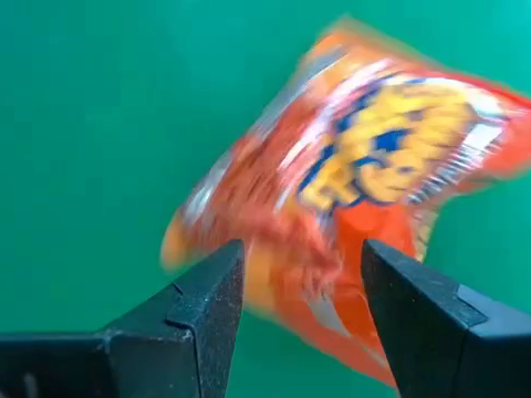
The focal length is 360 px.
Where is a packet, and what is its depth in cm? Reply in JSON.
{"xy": [368, 188], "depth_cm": 13.3}
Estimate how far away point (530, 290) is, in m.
0.163
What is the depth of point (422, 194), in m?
0.127
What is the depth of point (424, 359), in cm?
7.3
